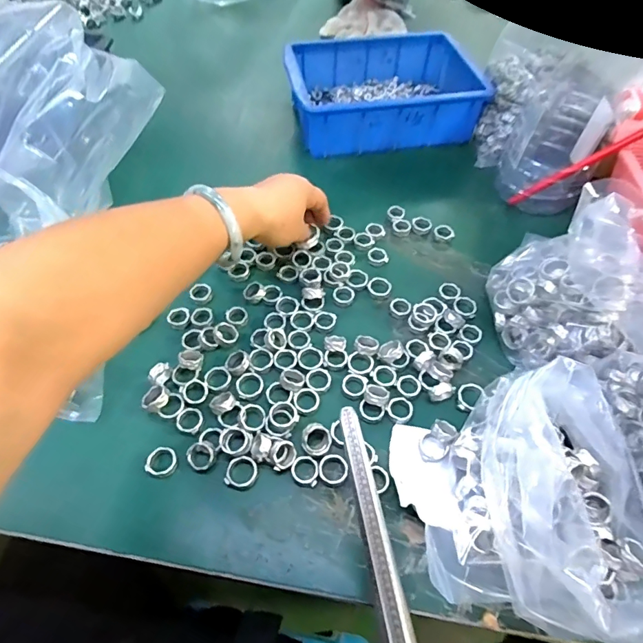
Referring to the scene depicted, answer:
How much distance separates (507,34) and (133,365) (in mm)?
606

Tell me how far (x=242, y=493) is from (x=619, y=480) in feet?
0.85

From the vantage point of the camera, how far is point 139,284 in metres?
0.26

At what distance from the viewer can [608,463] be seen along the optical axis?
0.29 metres

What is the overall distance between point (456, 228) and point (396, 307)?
162mm

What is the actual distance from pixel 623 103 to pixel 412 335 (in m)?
0.38

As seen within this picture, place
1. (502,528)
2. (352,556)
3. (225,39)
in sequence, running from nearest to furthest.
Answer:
(502,528) → (352,556) → (225,39)

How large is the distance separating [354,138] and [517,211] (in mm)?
218

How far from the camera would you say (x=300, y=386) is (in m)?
0.37

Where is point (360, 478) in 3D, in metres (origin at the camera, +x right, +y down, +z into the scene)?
(0.025, 0.100, 0.277)

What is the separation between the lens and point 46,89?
1.213ft

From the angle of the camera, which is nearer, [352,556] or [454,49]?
[352,556]

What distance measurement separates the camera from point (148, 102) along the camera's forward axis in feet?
1.63

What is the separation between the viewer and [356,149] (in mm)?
564

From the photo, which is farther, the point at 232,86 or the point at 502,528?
the point at 232,86

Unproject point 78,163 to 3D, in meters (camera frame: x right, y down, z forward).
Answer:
(-0.223, -0.145, 0.400)

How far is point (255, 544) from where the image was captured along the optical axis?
0.30 metres

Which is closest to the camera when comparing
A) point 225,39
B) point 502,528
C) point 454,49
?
point 502,528

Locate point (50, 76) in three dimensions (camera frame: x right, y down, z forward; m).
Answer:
(-0.228, -0.206, 0.366)

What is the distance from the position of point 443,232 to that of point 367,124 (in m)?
0.17

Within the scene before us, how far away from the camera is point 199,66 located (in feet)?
2.28

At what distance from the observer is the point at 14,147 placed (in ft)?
1.28

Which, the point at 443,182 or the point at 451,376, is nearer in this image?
the point at 451,376
